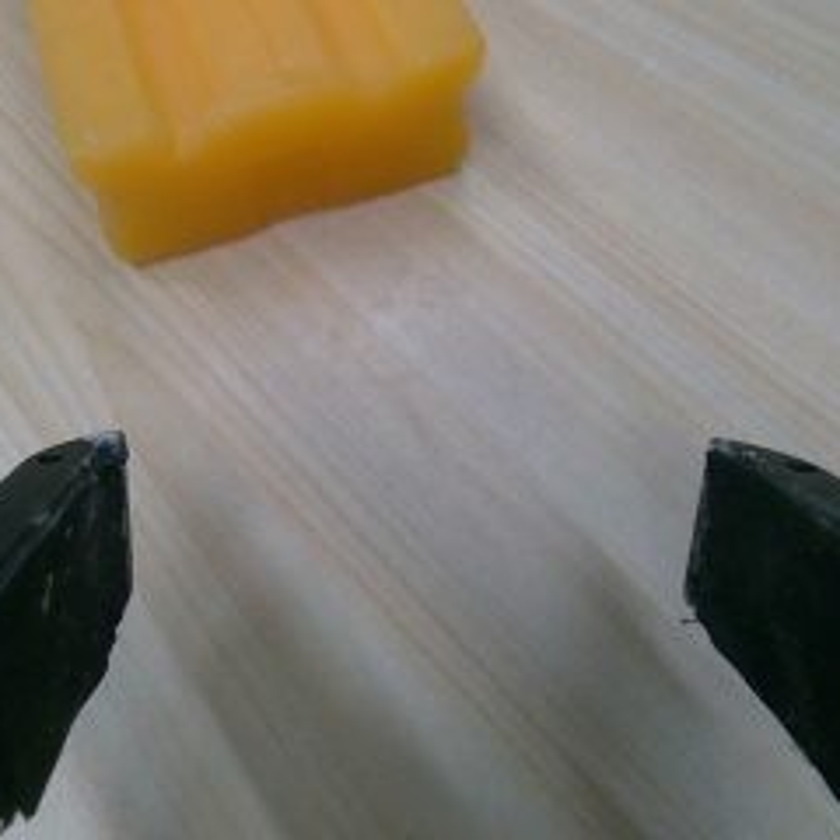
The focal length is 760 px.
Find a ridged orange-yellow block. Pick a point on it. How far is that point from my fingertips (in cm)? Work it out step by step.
Where the fingertips would meet: at (395, 464), depth ~ 11.2 cm
Ridged orange-yellow block: at (250, 113), depth ~ 12.5 cm
Forward = object depth - fingertip depth = 12.5 - 11.2 = 1.3 cm
Right of the fingertips ~ -2.3 cm
Down from the fingertips ~ -5.7 cm
Distance = sqrt(forward**2 + right**2 + down**2) = sqrt(1.3**2 + (-2.3)**2 + (-5.7)**2) = 6.3 cm
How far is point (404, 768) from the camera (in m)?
0.11
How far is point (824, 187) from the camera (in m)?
0.14
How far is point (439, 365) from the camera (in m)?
0.14
